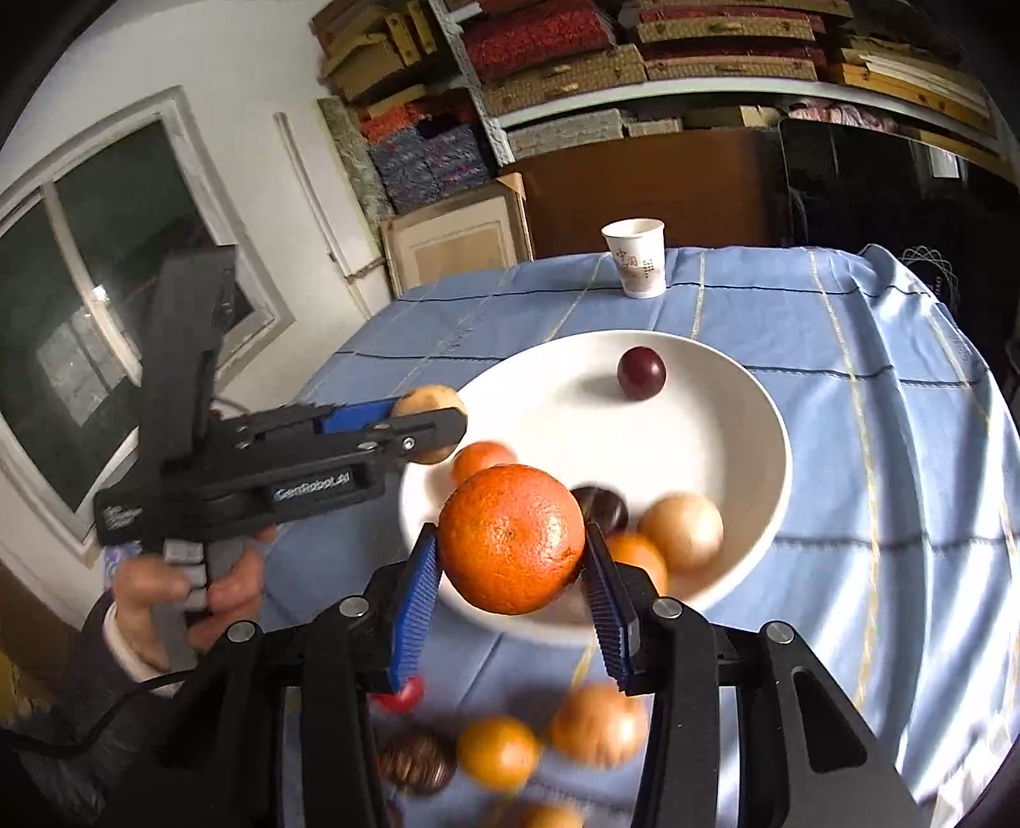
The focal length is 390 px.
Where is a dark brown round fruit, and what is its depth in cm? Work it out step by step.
Pixel: (639, 369)
Opposite edges: (629, 349), (652, 396)
Size in pixels = sqrt((652 - 629)^2 + (396 - 349)^2) = 52 px
True size: about 4.0 cm
Depth = focal length * true size / size in pixels = 390 * 4.0 / 52 = 30.0 cm
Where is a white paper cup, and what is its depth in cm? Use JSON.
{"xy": [635, 242], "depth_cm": 37.8}
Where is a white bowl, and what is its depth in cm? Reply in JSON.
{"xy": [709, 435], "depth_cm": 25.0}
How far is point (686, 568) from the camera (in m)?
0.18
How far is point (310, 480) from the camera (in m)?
0.12
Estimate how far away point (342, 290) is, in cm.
141.6
